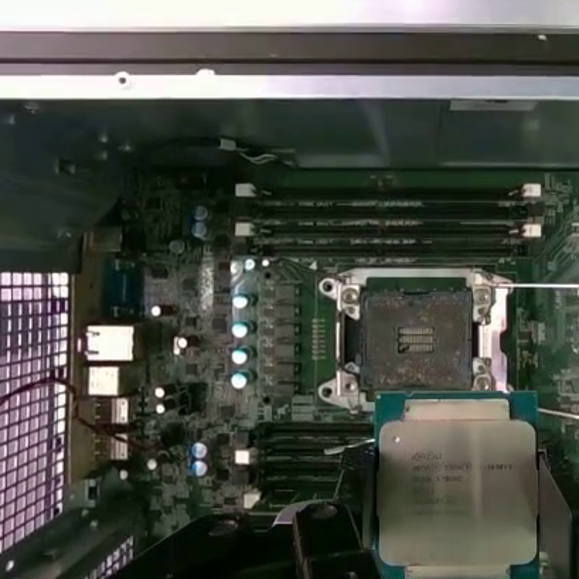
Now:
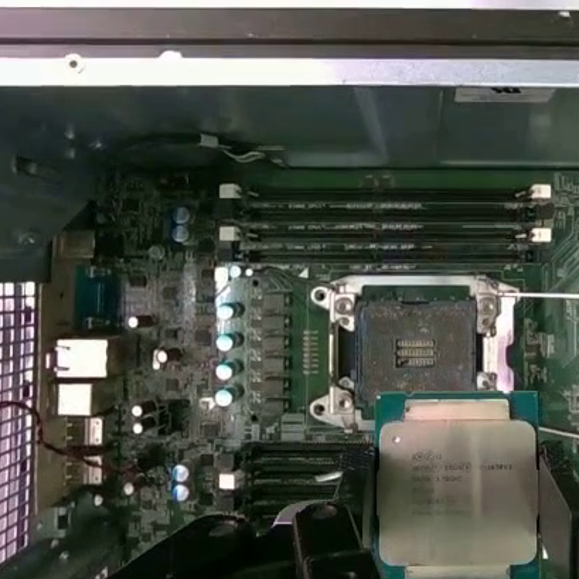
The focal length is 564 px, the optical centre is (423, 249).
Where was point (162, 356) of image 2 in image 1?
[182, 342]
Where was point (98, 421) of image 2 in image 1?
[124, 401]
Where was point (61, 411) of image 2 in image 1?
[91, 391]
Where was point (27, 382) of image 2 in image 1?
[61, 364]
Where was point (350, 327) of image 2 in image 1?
[355, 316]
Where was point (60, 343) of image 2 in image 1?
[90, 329]
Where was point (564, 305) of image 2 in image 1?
[553, 295]
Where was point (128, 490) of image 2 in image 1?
[151, 465]
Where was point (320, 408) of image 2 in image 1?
[328, 391]
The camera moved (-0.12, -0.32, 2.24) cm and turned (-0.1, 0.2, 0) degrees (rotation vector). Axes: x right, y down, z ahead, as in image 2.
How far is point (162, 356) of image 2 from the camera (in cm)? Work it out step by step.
Same point in image 1: (182, 342)
Lens distortion: small
With the camera's turn undone = (182, 342) rotated by (0.1, -0.2, 0) degrees = (180, 341)
Parallax in x = 180 − 162 = 18 px
Pixels from centre = 180 − 423 = -243 px
Depth = (focal length × move right − pixels from centre × move ahead) / parallax = (564 × (-0.12) − (-243) × 2.24) / 18 = (-67.68 − (-544.32)) / 18 = 476.64 / 18 = 26.5 cm
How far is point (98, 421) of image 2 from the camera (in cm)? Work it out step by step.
Same point in image 1: (124, 401)
Lens distortion: small
With the camera's turn undone = (124, 401) rotated by (0.1, -0.2, 0) degrees = (122, 400)
Parallax in x = 122 − 98 = 24 px
Pixels from centre = 122 − 423 = -301 px
Depth = (focal length × move right − pixels from centre × move ahead) / parallax = (564 × (-0.12) − (-301) × 2.24) / 24 = (-67.68 − (-674.24)) / 24 = 606.56 / 24 = 25.3 cm
